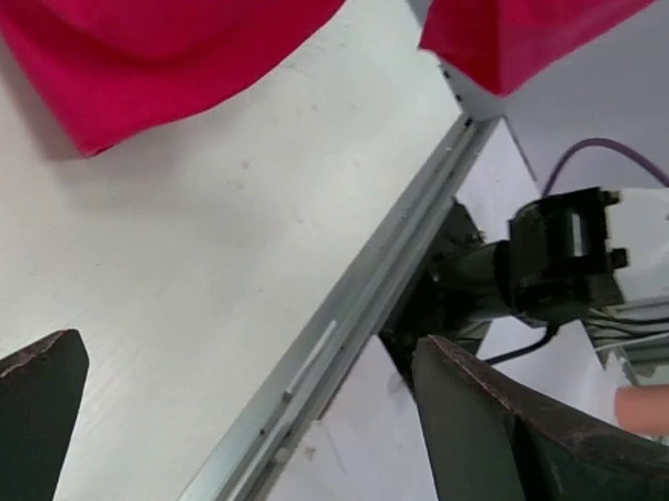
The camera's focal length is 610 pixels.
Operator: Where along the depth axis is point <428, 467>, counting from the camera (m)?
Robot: It's 0.470 meters away.
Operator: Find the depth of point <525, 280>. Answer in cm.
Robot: Roughly 45.1 centimeters.
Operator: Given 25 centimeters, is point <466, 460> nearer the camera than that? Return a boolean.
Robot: true
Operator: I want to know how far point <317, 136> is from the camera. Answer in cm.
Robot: Roughly 45.8 centimeters.
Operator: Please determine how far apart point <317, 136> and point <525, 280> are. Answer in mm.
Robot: The distance is about 184 millimeters.
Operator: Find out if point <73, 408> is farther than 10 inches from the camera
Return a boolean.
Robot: false
